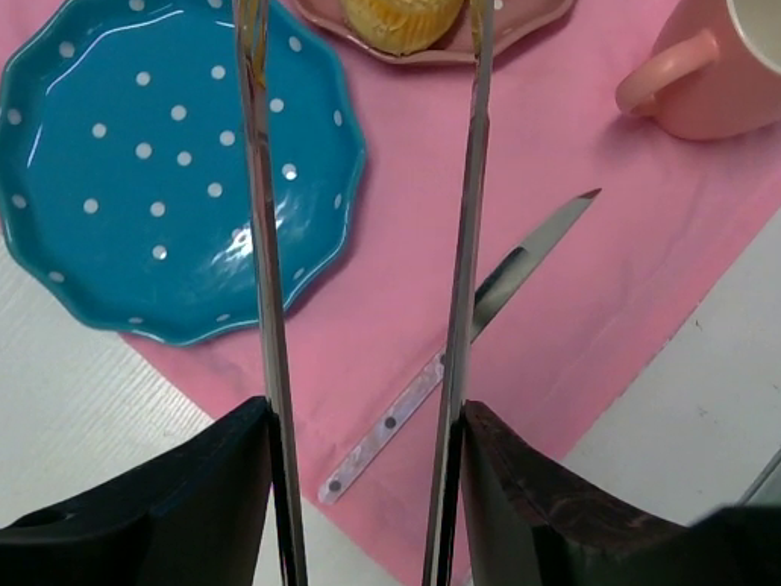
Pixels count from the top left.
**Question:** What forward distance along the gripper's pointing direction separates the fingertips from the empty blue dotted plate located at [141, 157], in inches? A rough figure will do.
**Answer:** 8 in more.

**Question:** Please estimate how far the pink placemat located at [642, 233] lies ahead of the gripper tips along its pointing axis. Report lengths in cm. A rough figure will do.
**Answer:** 18 cm forward.

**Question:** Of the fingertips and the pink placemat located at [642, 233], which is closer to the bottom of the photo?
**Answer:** The fingertips are nearer the bottom of the photo than the pink placemat located at [642, 233].

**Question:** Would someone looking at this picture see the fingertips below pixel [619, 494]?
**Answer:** No.

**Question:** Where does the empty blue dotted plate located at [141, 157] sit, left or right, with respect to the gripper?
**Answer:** Left, judging by the image.

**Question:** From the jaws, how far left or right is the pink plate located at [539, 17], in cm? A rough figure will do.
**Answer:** From here, 9 cm to the right.

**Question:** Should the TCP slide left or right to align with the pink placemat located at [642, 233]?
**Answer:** Right for the pink placemat located at [642, 233].

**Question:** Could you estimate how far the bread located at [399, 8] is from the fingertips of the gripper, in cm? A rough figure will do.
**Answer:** Around 23 cm, I'd say.

